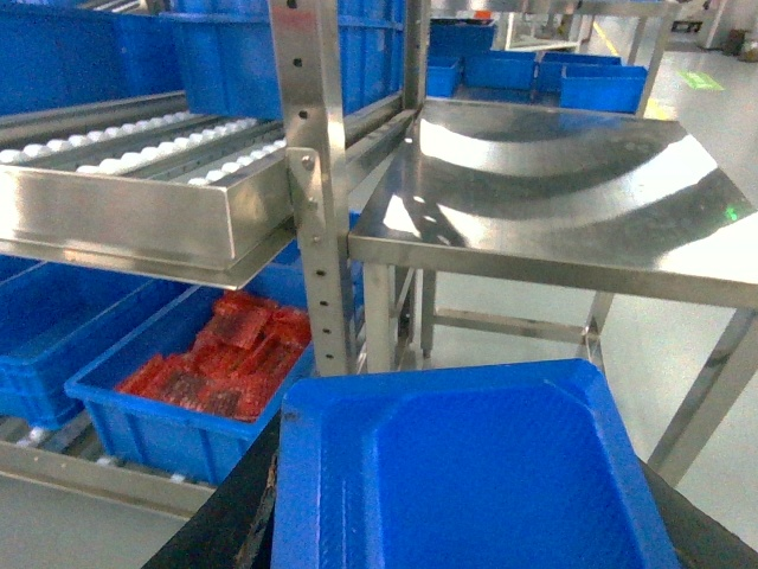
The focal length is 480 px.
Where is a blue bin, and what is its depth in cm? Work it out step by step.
Location: (495, 467)
Endpoints: (278, 464), (638, 464)
Span in pixels = 638 - 278 = 360 px
Actual span: about 4.8 cm
Depth = focal length * actual span / span in pixels = 480 * 4.8 / 360 = 6.4 cm
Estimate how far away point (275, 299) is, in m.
1.14
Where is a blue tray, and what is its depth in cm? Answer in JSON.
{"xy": [196, 445], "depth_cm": 75.8}
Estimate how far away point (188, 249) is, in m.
0.44
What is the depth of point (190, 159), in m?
0.70
